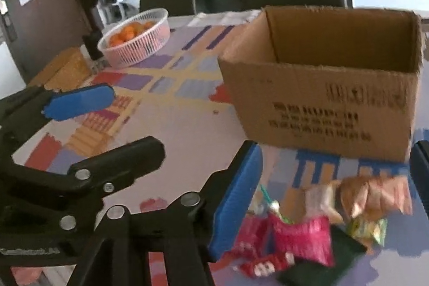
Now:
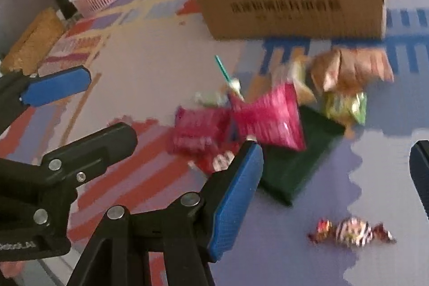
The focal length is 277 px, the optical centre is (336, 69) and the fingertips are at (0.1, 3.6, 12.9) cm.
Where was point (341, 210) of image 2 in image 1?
out of view
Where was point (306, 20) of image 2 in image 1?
[338, 143]
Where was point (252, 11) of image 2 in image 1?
[289, 129]
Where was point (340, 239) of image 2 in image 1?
out of view
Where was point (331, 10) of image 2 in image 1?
[363, 140]
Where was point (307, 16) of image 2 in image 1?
[340, 141]
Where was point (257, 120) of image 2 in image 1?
[296, 242]
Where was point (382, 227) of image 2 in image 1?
out of view
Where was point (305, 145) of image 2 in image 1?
[333, 263]
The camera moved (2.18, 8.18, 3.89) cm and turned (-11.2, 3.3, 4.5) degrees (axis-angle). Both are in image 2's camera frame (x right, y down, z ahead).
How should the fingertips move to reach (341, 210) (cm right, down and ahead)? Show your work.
In image 1: out of view, so can't triangulate
Depth ≈ 19.6 cm
Right of the camera ≈ 0.4 cm
Down from the camera ≈ 11.0 cm
From the fingertips = (right, down, depth) - fingertips = (0.4, 11.0, 19.6) - (0.1, 3.6, 12.9) = (0.3, 7.4, 6.7) cm
Would closing now pinch that exact spot? no
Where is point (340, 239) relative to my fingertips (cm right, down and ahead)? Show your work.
In image 1: out of view, so can't triangulate
Depth ≈ 16.6 cm
Right of the camera ≈ 0.3 cm
Down from the camera ≈ 11.8 cm
From the fingertips = (right, down, depth) - fingertips = (0.3, 11.8, 16.6) - (0.1, 3.6, 12.9) = (0.2, 8.2, 3.7) cm
Would closing now pinch that exact spot? no
